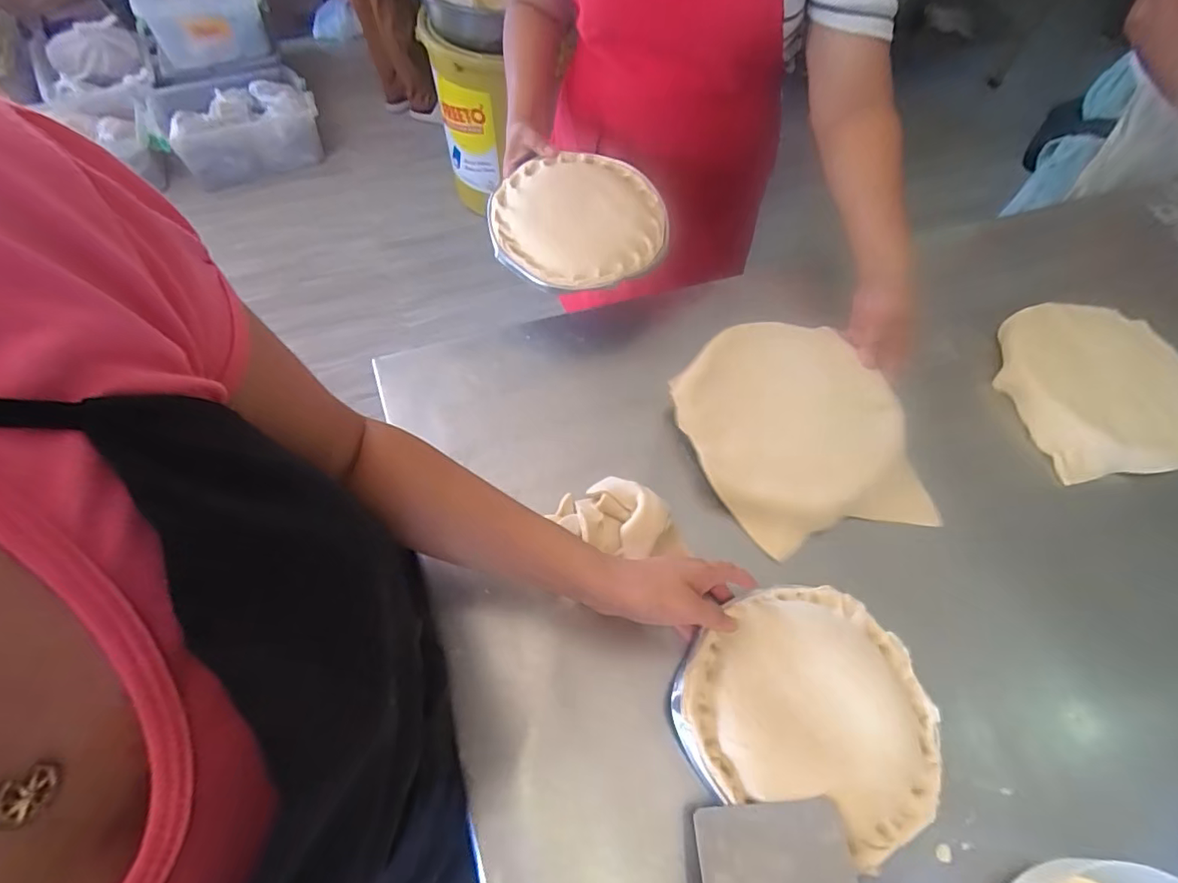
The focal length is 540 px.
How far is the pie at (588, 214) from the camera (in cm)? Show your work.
Opposite edges: (488, 222), (669, 222)
Actual size ~ 19.9 cm
Size in pixels = 669 - 488 = 181 px
Distance = focal length * actual size / size in pixels = 540 * 19.9 / 181 = 59.4 cm
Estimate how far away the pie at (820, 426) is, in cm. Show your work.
Opposite edges: (725, 329), (798, 550)
Actual size ~ 23.5 cm
Size in pixels = sqrt((798 - 725)**2 + (550 - 329)**2) = 233 px
Distance = focal length * actual size / size in pixels = 540 * 23.5 / 233 = 54.5 cm
